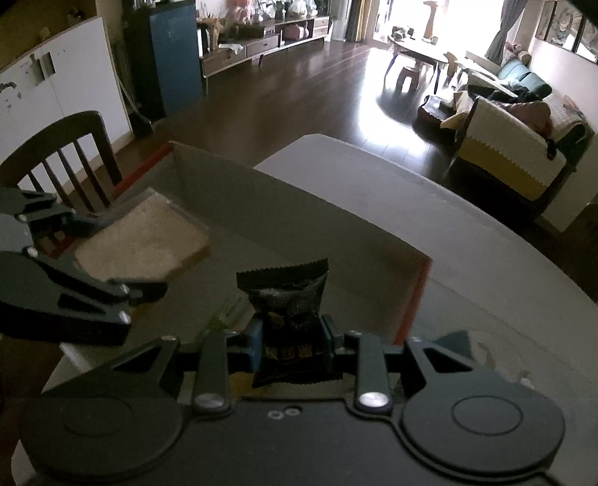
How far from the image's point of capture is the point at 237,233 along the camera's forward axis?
1.079 ft

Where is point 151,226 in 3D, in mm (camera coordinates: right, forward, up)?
(-121, 211, 25)

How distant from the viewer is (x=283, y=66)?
245.3cm

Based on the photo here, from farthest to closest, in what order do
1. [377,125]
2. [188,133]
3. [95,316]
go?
[377,125]
[188,133]
[95,316]

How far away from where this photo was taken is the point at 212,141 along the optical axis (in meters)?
1.636

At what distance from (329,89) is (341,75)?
0.475m

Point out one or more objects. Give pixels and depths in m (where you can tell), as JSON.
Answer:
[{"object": "small black snack packet", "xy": [288, 322], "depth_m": 0.129}, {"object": "grey table", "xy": [505, 284], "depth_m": 0.320}, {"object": "dark wooden chair", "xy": [64, 157]}, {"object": "box", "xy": [284, 232], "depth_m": 0.280}]

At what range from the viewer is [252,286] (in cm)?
13.4

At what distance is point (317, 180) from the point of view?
394 millimetres

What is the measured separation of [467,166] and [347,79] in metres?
1.624

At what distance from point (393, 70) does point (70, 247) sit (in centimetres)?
364.5

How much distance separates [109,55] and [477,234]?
1914 millimetres

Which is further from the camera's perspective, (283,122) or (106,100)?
(283,122)

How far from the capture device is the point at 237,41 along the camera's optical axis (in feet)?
6.529

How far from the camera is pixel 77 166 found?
1297mm

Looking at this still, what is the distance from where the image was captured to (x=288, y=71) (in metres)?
2.351

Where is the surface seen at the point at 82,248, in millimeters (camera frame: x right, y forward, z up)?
(-174, 178, 6)

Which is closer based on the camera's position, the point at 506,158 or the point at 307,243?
the point at 307,243
